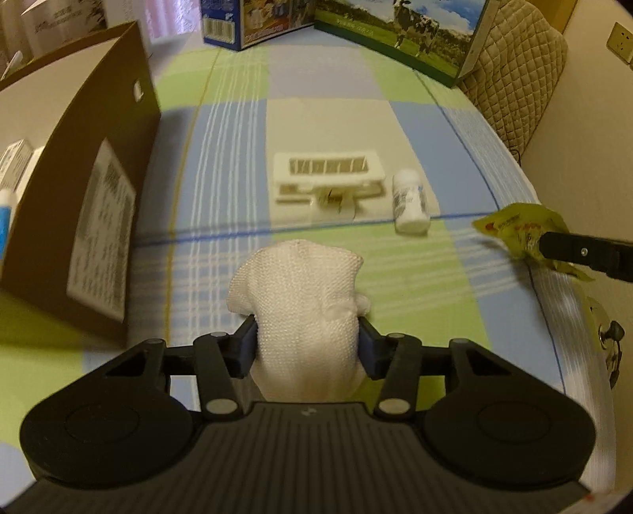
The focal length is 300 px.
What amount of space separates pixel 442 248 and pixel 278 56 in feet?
1.122

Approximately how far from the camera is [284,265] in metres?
0.128

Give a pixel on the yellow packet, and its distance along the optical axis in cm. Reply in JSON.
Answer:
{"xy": [518, 229], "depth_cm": 19.2}

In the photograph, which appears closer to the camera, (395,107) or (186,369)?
(186,369)

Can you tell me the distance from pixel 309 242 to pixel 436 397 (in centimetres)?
13.1

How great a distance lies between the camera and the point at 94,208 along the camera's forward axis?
0.446 feet

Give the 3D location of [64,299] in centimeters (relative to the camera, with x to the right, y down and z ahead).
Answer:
(-11.4, 2.2, 10.0)

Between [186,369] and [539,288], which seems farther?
[539,288]

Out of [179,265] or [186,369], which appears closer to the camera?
[186,369]

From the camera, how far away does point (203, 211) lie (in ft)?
0.718

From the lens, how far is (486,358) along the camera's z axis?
77 millimetres

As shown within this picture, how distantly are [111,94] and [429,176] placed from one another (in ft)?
0.908

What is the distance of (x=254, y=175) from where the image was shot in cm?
24.1

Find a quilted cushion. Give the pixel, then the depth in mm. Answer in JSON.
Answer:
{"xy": [510, 71], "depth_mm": 485}

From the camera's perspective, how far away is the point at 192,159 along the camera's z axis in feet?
0.802

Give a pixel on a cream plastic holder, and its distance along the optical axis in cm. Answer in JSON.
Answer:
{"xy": [328, 176], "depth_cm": 21.3}

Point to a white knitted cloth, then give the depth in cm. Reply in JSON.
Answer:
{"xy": [300, 300], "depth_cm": 12.3}

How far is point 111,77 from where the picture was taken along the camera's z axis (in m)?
0.142

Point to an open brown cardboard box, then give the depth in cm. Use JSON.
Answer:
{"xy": [87, 189], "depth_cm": 12.8}

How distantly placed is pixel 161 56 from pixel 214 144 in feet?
0.904

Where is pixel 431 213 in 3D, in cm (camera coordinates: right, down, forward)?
(10.5, -3.3, 24.0)

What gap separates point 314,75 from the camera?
0.334m

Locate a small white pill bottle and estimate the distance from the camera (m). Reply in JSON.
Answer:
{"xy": [409, 201], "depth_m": 0.211}
